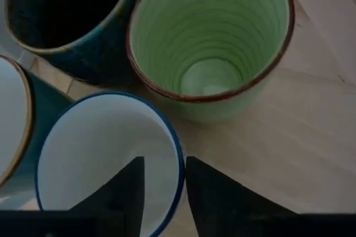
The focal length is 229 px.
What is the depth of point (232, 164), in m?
0.194
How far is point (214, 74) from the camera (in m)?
0.209
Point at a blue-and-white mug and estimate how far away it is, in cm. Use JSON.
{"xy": [106, 151], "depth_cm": 14.7}
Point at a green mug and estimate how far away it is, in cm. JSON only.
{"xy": [206, 52], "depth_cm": 20.3}
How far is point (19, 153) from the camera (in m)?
0.119
